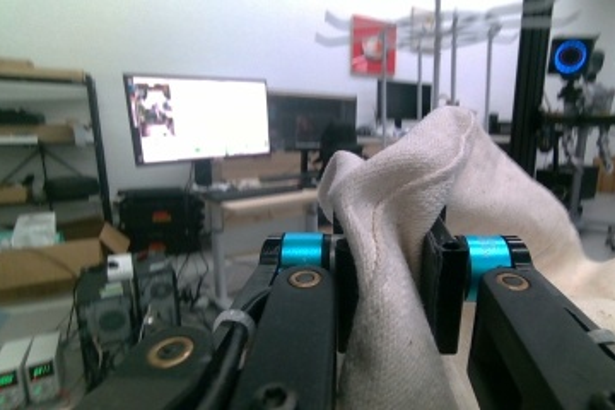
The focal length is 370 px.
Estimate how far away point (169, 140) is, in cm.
158.3
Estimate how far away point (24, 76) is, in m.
2.22
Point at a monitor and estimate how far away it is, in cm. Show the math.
Location: (197, 117)
Opposite edges: (128, 119), (267, 114)
Size in pixels = √((267 − 128)² + (119 − 114)²) = 139 px
Actual size ≈ 60.3 cm
Distance = focal length × actual size / size in pixels = 370 × 60.3 / 139 = 160.5 cm
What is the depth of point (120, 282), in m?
1.40
